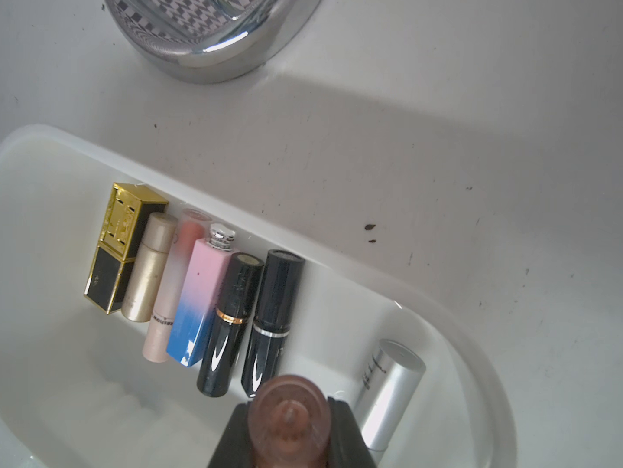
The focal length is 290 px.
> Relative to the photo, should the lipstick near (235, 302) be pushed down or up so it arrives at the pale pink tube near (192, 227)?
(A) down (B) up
B
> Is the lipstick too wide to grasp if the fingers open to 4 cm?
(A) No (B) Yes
A
